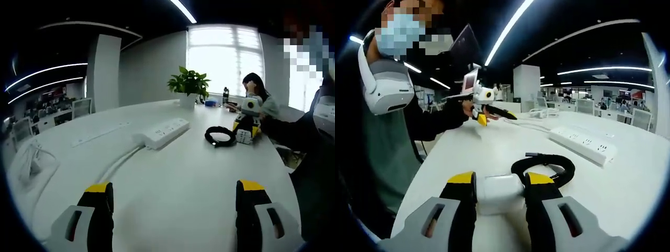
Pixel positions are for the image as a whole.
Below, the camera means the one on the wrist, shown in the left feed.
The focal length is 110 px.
Query: I'd like to know which is nearer the camera: the white power strip at (162,132) or the surface at (136,66).
Result: the white power strip at (162,132)
Query: What is the distance between the camera and the potted plant at (189,88)?
Result: 84.8 cm
Query: Depth of the coil at (220,136) from the viewer?
Result: 34.5 cm
Query: I'm trying to figure out if the seated person at (258,97) or the surface at (218,89) is closer to the camera. Which?
Result: the seated person at (258,97)
Query: What distance separates the surface at (129,90) from the camera?
Result: 305.1 cm
Query: What's the depth to the surface at (211,81)?
Result: 206.5 cm
Query: In this picture, how far from the camera is the flat white bar at (99,133)?
Result: 35.2 cm
